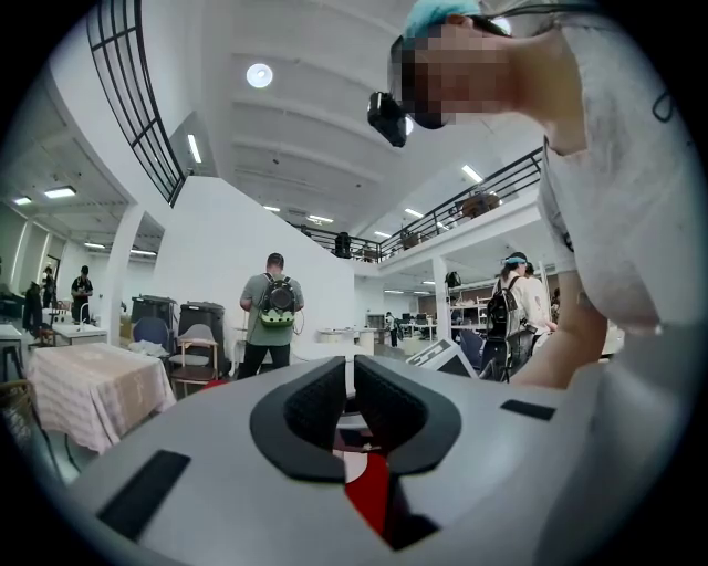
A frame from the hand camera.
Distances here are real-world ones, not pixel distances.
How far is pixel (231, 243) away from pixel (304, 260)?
1.34 m.
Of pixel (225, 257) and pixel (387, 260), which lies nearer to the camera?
Pixel (225, 257).
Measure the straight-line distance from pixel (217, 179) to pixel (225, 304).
2.48 m.
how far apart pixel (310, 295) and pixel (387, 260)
2.82 m.
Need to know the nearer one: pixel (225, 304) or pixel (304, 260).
Pixel (225, 304).
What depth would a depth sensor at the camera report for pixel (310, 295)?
2.88 m.
